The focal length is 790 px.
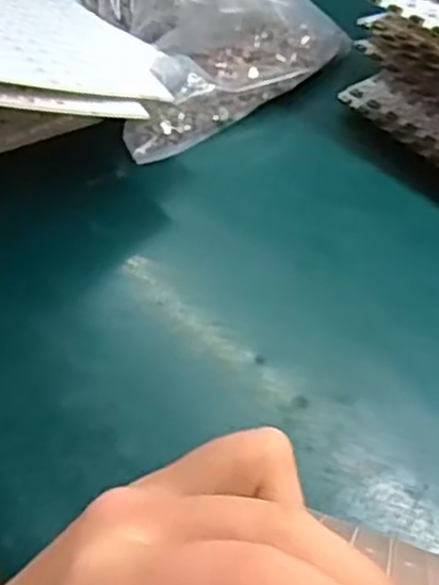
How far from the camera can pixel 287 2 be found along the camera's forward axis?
618mm

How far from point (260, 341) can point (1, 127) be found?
0.258 meters

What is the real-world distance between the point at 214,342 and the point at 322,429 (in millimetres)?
89

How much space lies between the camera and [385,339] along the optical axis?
0.477 meters

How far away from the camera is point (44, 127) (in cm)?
60.4

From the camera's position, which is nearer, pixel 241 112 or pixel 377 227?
pixel 377 227

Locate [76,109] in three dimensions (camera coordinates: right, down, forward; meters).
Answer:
(-0.091, -0.117, 0.503)

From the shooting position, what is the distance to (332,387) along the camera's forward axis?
460mm

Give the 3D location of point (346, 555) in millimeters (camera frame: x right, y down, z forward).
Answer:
(31, 64, 194)

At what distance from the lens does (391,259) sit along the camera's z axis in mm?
513

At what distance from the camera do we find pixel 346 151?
577mm

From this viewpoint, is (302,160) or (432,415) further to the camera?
(302,160)

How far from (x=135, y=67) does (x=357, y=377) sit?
11.16 inches

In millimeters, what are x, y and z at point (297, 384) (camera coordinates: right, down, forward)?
(46, 54, 464)

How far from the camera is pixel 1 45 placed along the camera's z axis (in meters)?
0.522

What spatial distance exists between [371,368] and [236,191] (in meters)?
0.173

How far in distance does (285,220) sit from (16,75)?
19.9 cm

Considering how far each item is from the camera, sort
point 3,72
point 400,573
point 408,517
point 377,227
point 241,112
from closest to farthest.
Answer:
point 400,573, point 408,517, point 3,72, point 377,227, point 241,112

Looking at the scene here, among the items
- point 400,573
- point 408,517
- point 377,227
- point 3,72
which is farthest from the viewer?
point 377,227

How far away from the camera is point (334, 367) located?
46.9 centimetres

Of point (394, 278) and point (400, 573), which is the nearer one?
point (400, 573)

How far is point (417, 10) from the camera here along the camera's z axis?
1.697 ft

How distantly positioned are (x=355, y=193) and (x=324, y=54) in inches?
5.38
